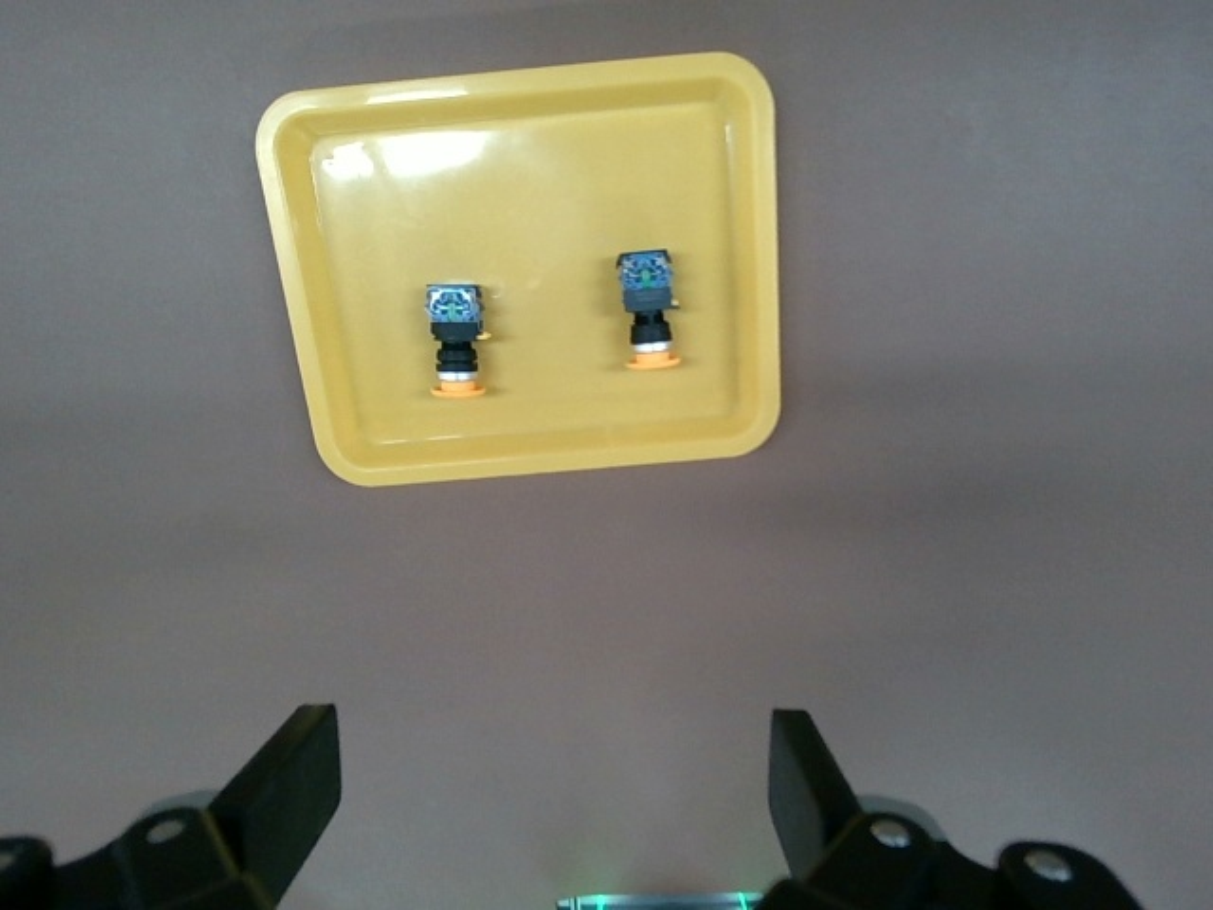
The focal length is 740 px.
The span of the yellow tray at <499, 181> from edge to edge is 338mm.
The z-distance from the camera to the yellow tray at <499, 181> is 505mm.
